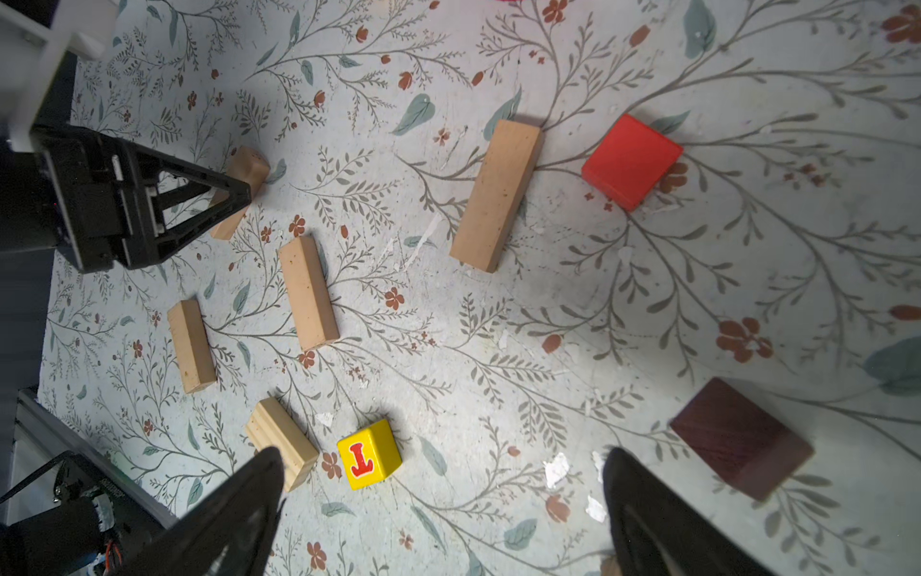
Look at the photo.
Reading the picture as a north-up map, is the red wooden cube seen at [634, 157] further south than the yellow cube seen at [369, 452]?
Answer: No
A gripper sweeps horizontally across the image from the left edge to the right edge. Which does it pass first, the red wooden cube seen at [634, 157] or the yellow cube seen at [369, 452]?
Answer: The yellow cube
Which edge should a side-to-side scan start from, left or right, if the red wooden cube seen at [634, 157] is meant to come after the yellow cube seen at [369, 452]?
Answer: Left
